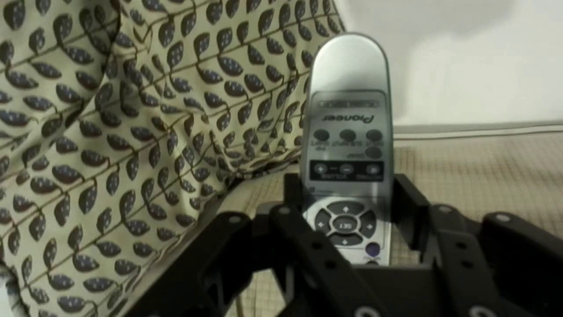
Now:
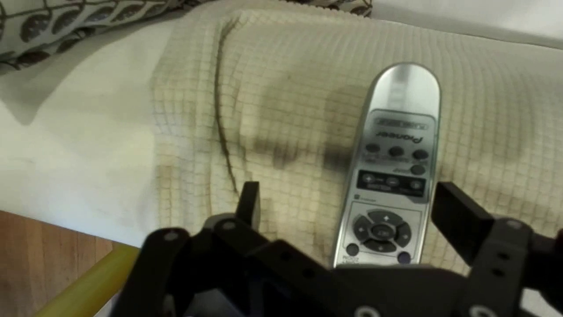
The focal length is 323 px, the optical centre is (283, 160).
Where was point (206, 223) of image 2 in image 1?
on the gripper
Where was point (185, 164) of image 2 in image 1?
out of view
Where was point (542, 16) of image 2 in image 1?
[535, 102]
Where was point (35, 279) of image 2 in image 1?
out of view
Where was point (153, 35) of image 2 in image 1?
hidden
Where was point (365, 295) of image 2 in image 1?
on the gripper
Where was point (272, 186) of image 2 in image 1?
out of view
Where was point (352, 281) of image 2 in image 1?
on the gripper
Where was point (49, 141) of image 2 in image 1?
out of view
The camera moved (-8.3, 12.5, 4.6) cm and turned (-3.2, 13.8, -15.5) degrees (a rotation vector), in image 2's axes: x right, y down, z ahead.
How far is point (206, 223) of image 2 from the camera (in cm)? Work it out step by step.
Match in image 1: it moves with the camera, so can't triangulate
Estimated depth ≈ 12.2 cm
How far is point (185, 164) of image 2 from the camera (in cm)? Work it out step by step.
Match in image 1: out of view, so can't triangulate
Estimated depth ≈ 19.5 cm
